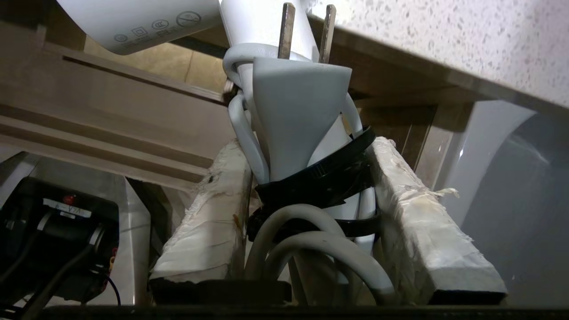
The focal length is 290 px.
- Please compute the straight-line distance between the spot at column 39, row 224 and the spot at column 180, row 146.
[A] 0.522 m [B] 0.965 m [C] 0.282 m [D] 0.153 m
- A
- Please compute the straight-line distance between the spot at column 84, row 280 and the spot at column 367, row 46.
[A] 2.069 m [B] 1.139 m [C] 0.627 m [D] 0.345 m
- B
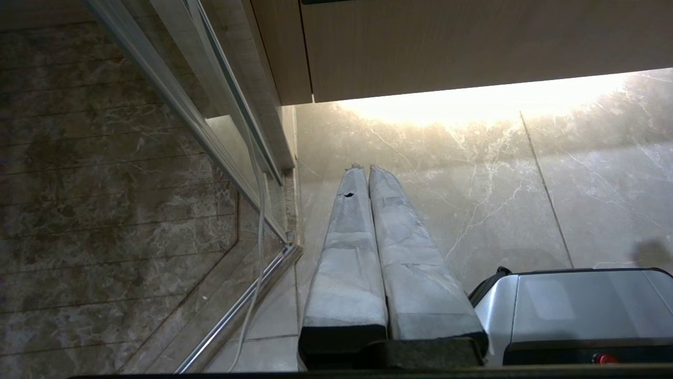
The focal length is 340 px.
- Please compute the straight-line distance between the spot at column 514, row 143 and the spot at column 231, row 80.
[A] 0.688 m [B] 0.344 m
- A
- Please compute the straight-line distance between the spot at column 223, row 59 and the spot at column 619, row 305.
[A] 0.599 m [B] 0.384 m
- A
